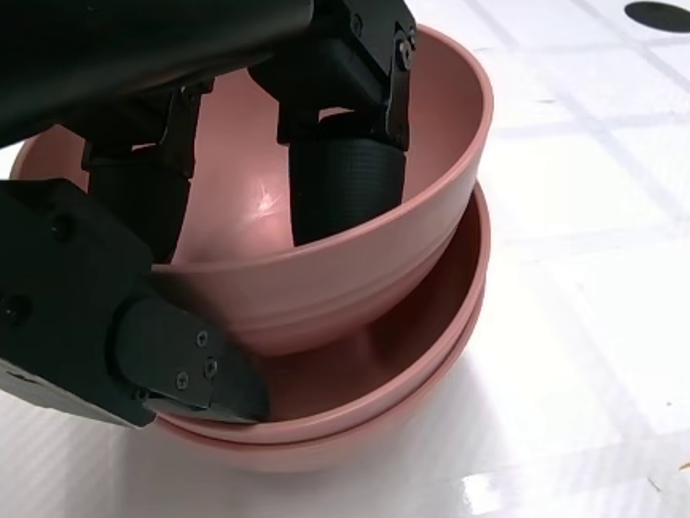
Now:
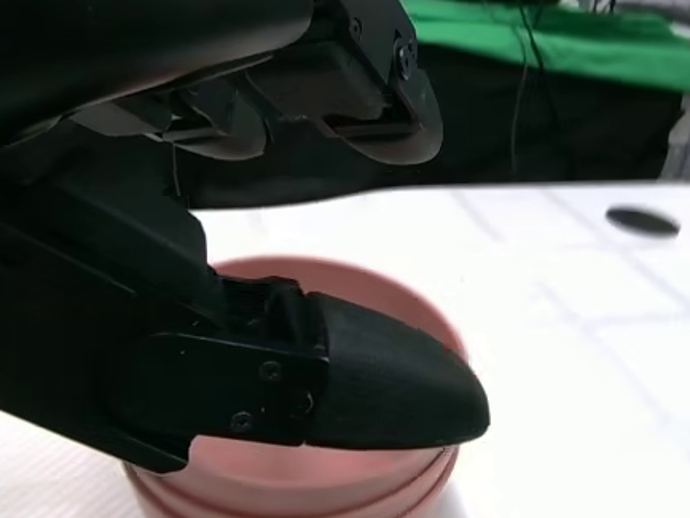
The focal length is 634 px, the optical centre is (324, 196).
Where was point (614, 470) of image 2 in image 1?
[629, 271]
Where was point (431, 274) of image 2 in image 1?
hidden
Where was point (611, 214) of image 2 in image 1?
[629, 9]
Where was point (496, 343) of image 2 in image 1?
[507, 148]
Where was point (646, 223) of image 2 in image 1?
[667, 18]
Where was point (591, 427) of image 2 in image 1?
[607, 230]
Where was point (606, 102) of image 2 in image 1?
out of view
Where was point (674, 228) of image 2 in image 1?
out of view
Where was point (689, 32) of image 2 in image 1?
out of view
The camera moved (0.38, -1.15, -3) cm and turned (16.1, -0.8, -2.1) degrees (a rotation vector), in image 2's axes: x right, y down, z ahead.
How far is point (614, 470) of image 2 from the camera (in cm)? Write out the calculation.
In image 1: (629, 271)
Lens distortion: small
With the camera's turn undone = (629, 271) rotated by (-16.1, 0.8, 2.1) degrees = (659, 477)
Parallax in x = 659 − 614 = 45 px
Pixels from centre = 659 − 324 = 335 px
Depth = (focal length × move right − pixels from centre × move ahead) ÷ parallax = (634 × 0.38 − 335 × (-3)) ÷ 45 = (240.92 − (-1005)) ÷ 45 = 1245.92 ÷ 45 = 27.7 cm
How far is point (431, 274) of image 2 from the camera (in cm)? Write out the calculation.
In image 1: hidden, so can't triangulate
Estimated depth ≈ 43.9 cm
